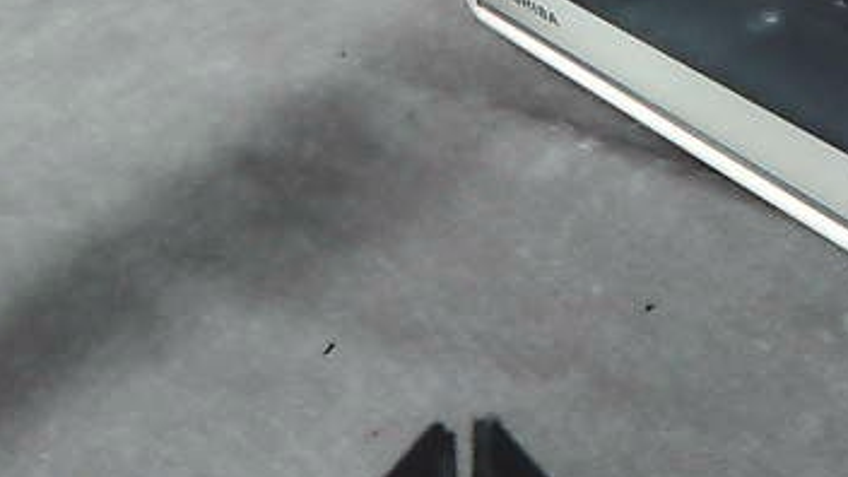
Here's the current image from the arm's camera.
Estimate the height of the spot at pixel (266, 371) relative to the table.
0.0 cm.

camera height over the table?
33.3 cm.

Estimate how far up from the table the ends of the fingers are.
22.4 cm.

